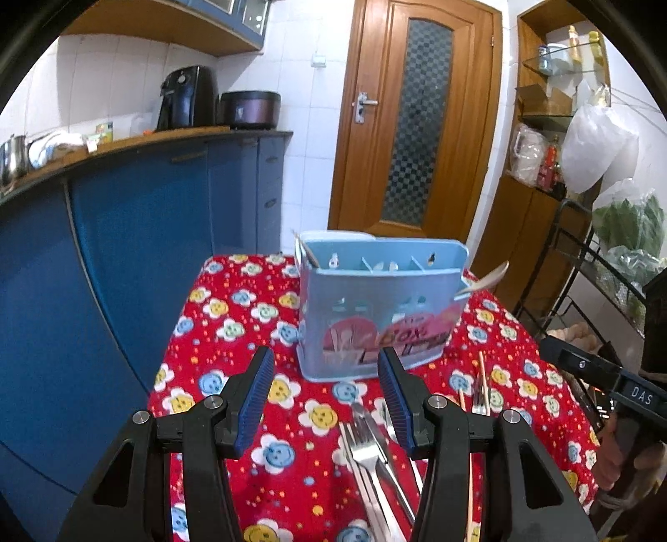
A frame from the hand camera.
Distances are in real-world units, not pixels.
est. distance the point at (323, 248) to the point at (322, 427):
17.6 centimeters.
range to the point at (517, 370):
29.5 centimeters.
the point at (323, 248) z distance from camera:
24.9 centimeters.
the point at (419, 303) depth:
23.2 centimeters.
